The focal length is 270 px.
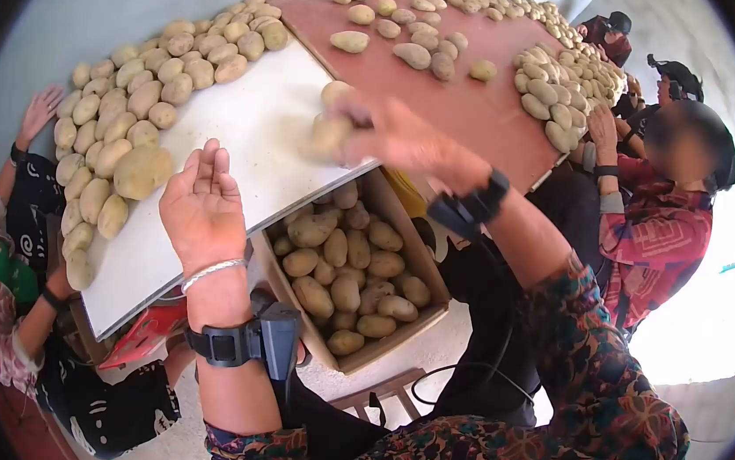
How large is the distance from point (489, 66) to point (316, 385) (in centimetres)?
91.6

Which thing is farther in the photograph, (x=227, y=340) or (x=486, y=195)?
(x=486, y=195)

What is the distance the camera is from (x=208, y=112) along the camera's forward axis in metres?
0.371

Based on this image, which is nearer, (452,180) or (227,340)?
(227,340)

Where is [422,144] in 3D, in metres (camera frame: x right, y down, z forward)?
(0.049, -0.076, 0.229)

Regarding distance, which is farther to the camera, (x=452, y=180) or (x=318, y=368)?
(x=318, y=368)

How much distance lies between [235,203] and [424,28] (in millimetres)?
559

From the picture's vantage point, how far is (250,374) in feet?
0.648

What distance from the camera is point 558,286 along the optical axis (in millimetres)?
223

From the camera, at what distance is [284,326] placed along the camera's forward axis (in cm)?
20.4

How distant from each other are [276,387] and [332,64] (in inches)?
20.69

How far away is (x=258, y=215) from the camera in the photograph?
34.7cm

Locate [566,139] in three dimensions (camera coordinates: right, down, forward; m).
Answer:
(0.478, -0.223, 0.493)

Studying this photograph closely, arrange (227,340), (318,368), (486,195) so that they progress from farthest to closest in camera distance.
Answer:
(318,368) → (486,195) → (227,340)

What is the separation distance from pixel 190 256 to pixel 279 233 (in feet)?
1.322

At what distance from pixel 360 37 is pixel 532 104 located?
0.424 metres

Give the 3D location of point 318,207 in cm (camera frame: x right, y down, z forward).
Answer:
(-11.3, -5.1, 61.1)

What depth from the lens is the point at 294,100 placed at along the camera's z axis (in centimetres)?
40.1

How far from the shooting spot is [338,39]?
1.366ft

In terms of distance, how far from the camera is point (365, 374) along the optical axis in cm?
68.3

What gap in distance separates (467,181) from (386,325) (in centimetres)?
39.8

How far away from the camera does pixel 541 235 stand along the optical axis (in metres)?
0.229

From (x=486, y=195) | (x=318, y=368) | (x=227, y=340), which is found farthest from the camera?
(x=318, y=368)
